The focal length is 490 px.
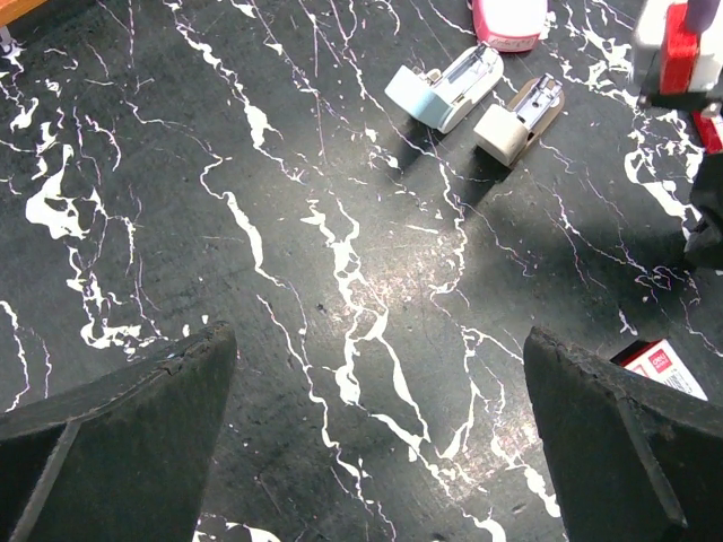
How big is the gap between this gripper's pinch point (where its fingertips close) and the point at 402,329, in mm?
122

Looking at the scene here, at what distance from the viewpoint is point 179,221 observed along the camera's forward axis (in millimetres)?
283

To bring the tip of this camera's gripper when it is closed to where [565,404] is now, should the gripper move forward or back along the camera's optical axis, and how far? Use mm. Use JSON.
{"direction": "back", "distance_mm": 37}

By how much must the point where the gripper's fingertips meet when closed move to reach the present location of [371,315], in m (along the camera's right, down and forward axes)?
(0.000, 0.005, 0.121)

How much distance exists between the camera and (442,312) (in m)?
0.27

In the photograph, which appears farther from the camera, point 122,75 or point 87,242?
point 122,75

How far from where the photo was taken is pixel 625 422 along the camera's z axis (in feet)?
0.28

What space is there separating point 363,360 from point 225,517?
10.5 centimetres

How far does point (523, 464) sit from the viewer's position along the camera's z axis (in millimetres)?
253

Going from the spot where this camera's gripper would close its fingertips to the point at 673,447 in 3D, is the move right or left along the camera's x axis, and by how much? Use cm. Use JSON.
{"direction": "right", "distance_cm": 4.1}

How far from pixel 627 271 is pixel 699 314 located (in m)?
0.05

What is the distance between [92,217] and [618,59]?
1.104 ft

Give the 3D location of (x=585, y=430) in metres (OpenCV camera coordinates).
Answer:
(0.048, 0.034, 0.101)

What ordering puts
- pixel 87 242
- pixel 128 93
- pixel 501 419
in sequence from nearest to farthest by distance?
pixel 501 419 < pixel 87 242 < pixel 128 93

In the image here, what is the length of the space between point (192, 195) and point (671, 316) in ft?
0.93

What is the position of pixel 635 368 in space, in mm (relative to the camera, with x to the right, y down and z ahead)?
(144, 51, 248)

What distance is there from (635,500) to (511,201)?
223 mm

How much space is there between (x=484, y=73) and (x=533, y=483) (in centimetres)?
23.5

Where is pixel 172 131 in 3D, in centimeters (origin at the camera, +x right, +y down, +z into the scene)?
(-11.2, -8.3, 29.5)

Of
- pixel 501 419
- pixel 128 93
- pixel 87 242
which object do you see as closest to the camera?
pixel 501 419

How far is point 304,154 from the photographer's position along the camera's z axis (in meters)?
0.29

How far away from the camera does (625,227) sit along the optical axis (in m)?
0.28

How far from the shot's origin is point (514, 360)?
26.4cm

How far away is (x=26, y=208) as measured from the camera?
285 mm

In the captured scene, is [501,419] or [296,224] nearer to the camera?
[501,419]

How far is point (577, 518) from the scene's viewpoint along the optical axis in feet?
0.34
